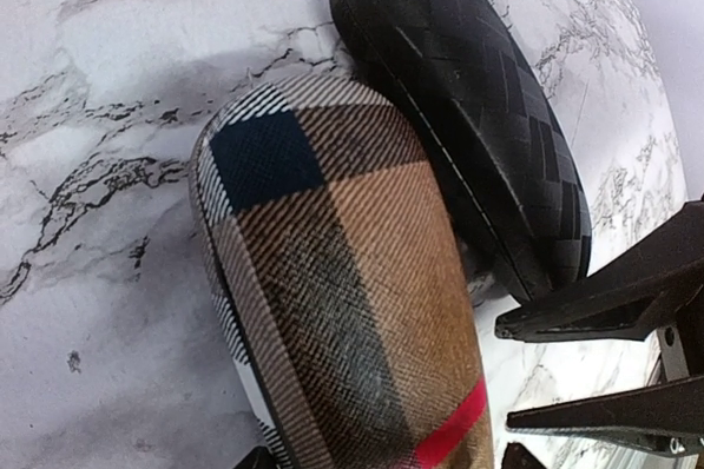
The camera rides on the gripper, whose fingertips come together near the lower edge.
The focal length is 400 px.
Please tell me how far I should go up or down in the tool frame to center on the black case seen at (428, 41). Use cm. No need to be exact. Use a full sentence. In the tool frame, the up-or-down offset from the tool line to the black case seen at (428, 41) is 10 centimeters up.
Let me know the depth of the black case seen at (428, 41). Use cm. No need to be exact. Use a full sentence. Measured from the camera, the black case seen at (428, 41) is 10 centimeters away.
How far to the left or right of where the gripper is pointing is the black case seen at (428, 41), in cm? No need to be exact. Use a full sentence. For the fingers to line up with the black case seen at (428, 41), the hand should shift 1 centimeter right.
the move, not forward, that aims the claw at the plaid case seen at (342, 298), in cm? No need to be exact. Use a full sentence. The sideways and vertical offset from the gripper's axis to the plaid case seen at (342, 298) is 1 centimeter left and 5 centimeters up.
